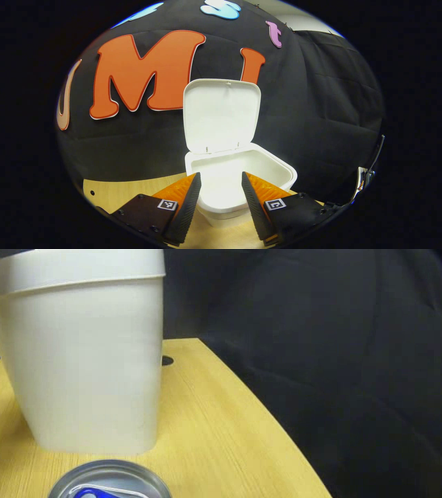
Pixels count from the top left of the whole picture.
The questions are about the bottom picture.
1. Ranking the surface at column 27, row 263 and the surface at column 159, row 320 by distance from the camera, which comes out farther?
the surface at column 159, row 320
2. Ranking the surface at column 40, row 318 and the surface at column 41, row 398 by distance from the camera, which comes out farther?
the surface at column 41, row 398
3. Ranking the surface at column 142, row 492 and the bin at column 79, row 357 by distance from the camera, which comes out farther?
the bin at column 79, row 357
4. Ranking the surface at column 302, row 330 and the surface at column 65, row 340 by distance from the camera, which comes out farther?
the surface at column 302, row 330
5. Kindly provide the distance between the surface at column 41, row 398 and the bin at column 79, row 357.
approximately 81 millimeters
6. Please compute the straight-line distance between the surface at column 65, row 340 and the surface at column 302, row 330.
approximately 586 millimeters
